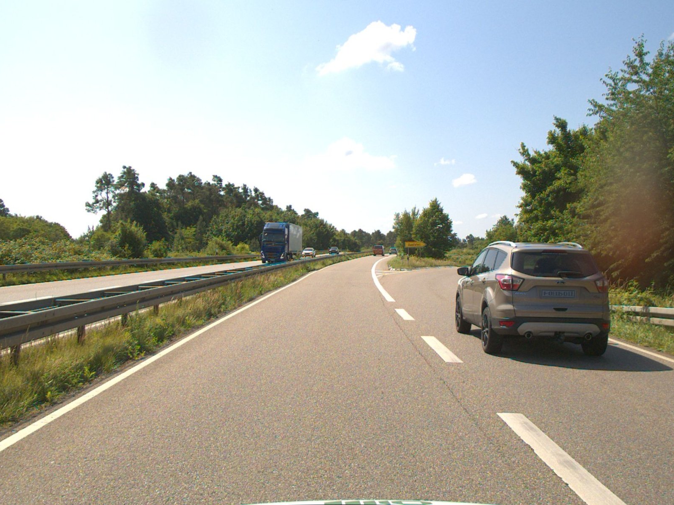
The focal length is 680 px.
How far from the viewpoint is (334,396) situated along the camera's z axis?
7277 millimetres

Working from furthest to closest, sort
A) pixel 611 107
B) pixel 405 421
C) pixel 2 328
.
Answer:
pixel 611 107 → pixel 2 328 → pixel 405 421

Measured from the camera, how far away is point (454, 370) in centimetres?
894

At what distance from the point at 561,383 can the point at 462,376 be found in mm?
1209

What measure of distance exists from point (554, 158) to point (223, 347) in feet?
83.1

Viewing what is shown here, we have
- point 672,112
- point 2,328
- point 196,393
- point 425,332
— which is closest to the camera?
point 2,328

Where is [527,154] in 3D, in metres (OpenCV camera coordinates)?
(9.42, -4.61, 33.54)

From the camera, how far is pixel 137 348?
9774 millimetres

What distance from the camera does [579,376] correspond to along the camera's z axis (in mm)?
8621

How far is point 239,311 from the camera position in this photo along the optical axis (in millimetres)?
17087

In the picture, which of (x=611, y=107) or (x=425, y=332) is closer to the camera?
(x=425, y=332)

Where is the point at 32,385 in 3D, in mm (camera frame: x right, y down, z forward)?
(-3049, 1269, 6845)

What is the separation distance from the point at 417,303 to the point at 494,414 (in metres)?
13.9

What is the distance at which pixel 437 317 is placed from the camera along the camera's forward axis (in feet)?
52.5

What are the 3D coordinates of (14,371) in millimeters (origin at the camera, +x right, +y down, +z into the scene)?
(-3391, 1192, 7177)

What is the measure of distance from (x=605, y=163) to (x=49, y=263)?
2365 cm

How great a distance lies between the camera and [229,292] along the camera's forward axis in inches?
809

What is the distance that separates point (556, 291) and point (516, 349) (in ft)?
3.36

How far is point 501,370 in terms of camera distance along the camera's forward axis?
29.1 ft

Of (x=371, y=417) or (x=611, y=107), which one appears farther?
(x=611, y=107)

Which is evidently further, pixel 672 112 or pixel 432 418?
pixel 672 112

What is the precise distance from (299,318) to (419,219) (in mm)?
60313

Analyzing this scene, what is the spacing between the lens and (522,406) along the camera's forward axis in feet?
22.5
